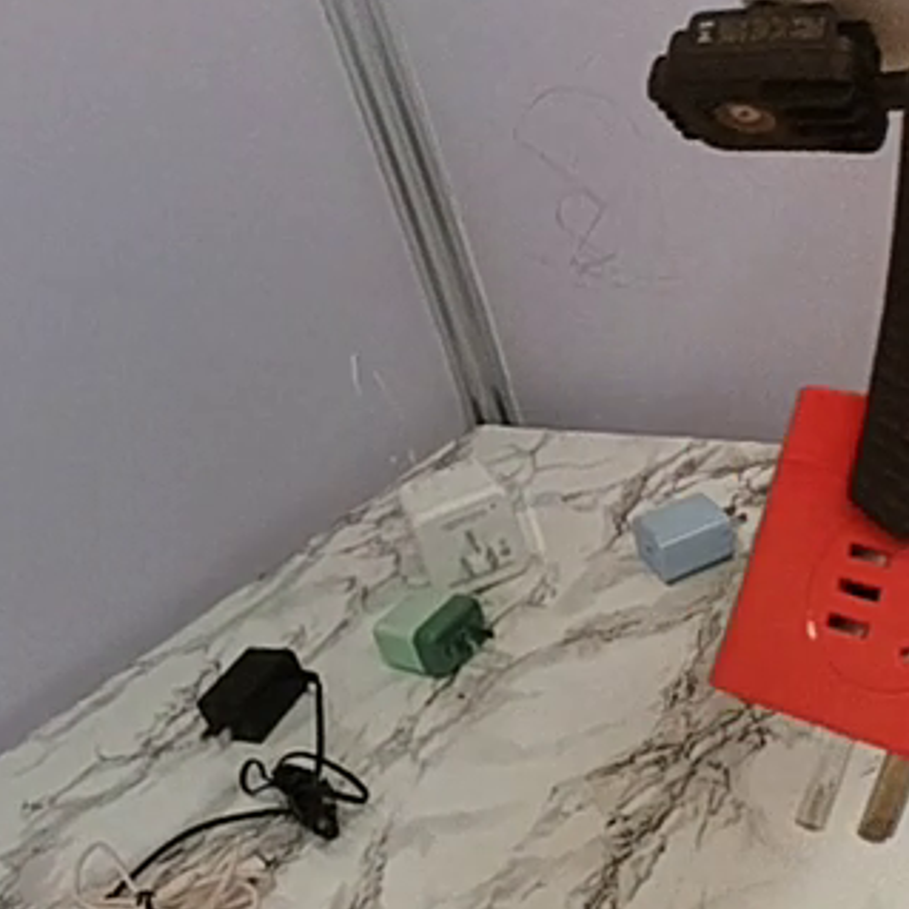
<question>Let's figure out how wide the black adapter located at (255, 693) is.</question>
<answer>3.8 cm</answer>
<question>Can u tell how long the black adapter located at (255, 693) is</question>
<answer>6.0 cm</answer>
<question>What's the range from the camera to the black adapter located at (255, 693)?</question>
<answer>48.4 cm</answer>
